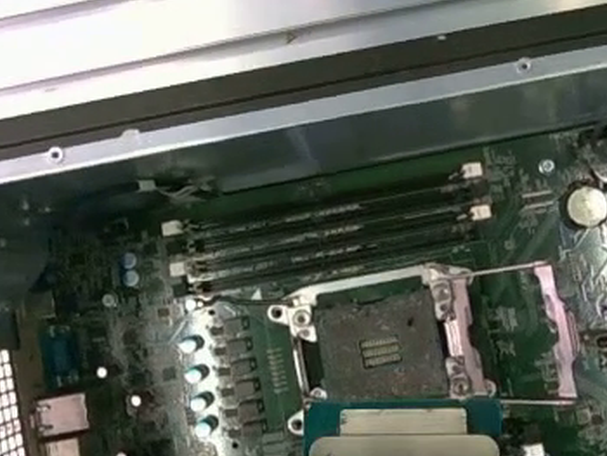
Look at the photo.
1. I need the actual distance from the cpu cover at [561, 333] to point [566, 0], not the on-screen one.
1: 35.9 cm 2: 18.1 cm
2: 18.1 cm
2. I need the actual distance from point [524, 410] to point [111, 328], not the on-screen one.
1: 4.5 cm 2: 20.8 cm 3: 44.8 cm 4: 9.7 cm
2: 20.8 cm
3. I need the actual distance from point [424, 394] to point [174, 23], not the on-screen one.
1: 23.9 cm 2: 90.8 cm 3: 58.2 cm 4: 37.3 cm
1: 23.9 cm
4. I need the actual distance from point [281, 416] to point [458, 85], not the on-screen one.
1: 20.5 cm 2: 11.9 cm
1: 20.5 cm
